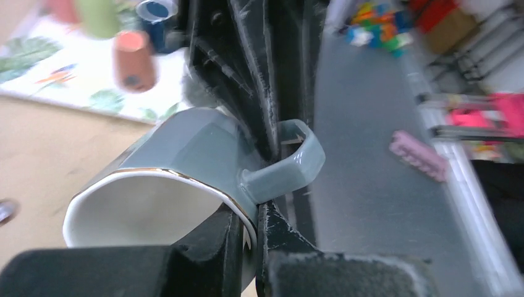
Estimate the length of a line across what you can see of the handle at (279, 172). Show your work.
Real span ≈ 4.2 cm
Endpoints: (257, 203), (311, 131)
Span in pixels = √((311 − 257)² + (203 − 131)²) = 90 px
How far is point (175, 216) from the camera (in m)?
0.138
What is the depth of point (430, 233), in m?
0.592
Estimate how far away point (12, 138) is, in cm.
46.6
